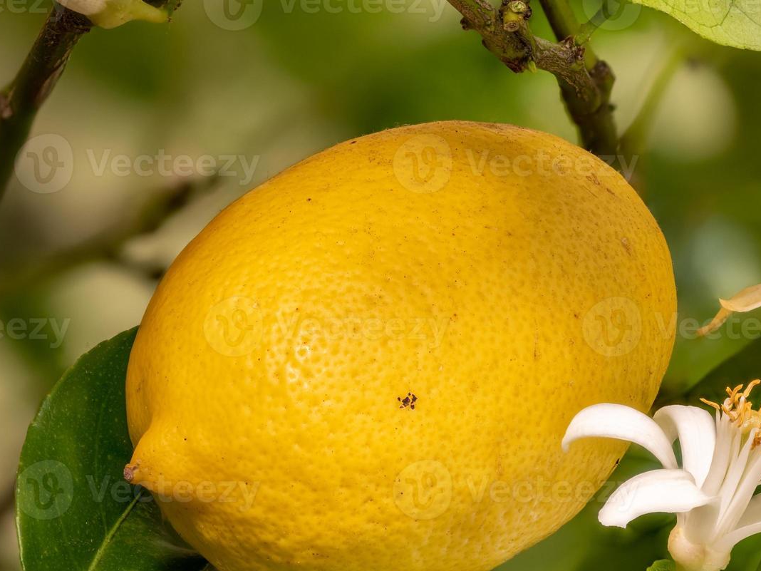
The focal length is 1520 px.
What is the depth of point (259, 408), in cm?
20.1
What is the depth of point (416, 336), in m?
0.203
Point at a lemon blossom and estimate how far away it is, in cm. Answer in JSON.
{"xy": [718, 486], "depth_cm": 21.8}
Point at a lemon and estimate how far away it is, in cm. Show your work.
Pixel: (398, 361)
Endpoints: (159, 499), (650, 214)
Span in pixels = sqrt((650 - 159)^2 + (499 - 214)^2) = 568 px
Real span ≈ 7.8 cm
Depth = focal length * real span / span in pixels = 1520 * 7.8 / 568 = 20.9 cm
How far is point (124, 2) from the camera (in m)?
0.214
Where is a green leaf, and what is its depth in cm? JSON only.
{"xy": [90, 509], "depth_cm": 23.9}
